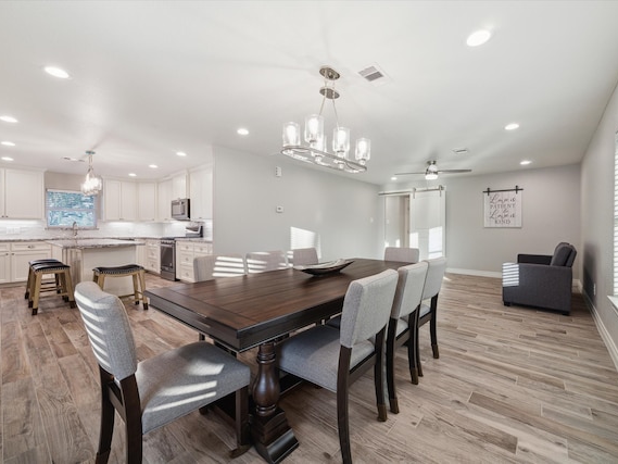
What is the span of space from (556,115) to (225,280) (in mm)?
3823

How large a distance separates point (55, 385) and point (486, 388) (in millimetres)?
3141

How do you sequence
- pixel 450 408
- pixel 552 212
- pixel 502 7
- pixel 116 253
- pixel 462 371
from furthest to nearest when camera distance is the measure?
pixel 552 212 → pixel 116 253 → pixel 462 371 → pixel 450 408 → pixel 502 7

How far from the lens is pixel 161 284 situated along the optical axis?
552cm

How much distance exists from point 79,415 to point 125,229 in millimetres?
6508

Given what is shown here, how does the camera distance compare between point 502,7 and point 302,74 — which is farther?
point 302,74

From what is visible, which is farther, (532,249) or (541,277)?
(532,249)

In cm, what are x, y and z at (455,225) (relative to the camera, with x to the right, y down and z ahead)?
(355, -16, 649)

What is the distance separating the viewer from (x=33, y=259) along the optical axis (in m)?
5.56

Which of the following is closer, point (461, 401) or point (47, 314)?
point (461, 401)

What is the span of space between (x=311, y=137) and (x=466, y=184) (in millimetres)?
5648

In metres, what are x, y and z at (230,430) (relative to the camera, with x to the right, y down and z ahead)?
(-0.45, 1.15, 1.61)

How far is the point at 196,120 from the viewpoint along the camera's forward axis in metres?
3.18

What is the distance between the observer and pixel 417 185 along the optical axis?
697 centimetres

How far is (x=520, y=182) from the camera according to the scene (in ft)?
18.6

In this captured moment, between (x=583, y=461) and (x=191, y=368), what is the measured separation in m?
2.01

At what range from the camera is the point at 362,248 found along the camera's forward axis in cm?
717

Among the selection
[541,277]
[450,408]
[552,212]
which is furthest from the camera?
[552,212]

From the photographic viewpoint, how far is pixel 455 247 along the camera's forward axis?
256 inches

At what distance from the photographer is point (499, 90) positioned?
2.38 m

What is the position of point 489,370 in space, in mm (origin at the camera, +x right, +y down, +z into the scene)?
(1482, 1129, 2194)

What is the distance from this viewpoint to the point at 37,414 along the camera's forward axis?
1.78 m

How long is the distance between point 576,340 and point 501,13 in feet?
10.2
